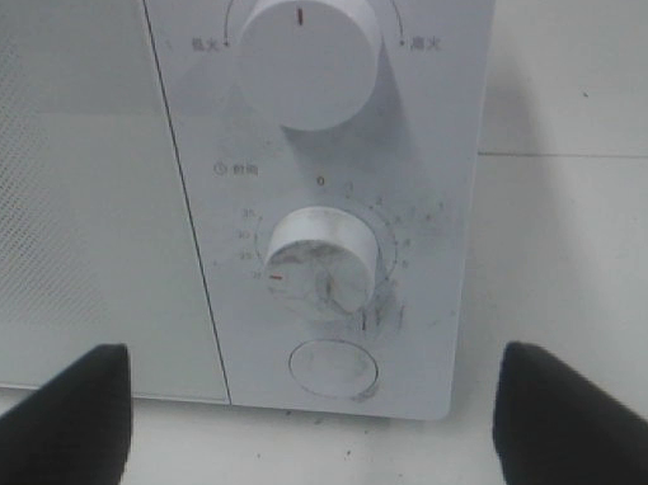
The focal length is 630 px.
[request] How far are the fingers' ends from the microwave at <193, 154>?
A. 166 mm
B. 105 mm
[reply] B. 105 mm
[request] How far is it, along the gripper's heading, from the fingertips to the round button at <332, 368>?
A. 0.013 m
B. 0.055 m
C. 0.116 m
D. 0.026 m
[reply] C. 0.116 m
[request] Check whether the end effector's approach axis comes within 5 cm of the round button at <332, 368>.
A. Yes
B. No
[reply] B. No
